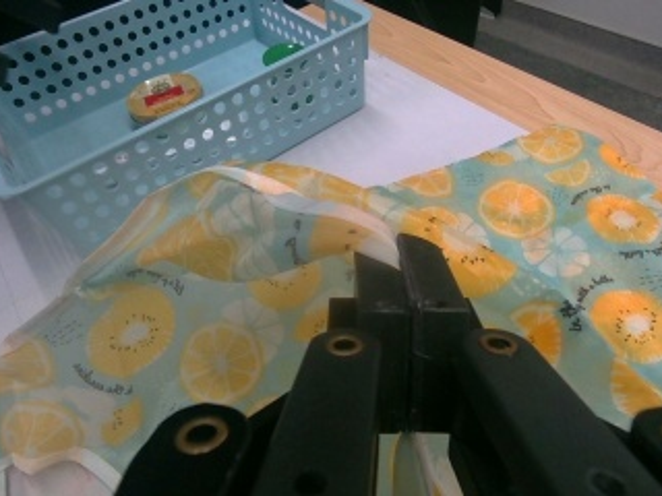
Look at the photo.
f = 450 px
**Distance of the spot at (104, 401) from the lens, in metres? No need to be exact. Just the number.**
0.24

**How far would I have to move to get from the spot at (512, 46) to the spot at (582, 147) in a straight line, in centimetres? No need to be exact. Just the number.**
149

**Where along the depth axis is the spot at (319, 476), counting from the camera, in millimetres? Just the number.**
48

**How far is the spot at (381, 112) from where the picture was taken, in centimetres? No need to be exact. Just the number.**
41

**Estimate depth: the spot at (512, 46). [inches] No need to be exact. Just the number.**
63

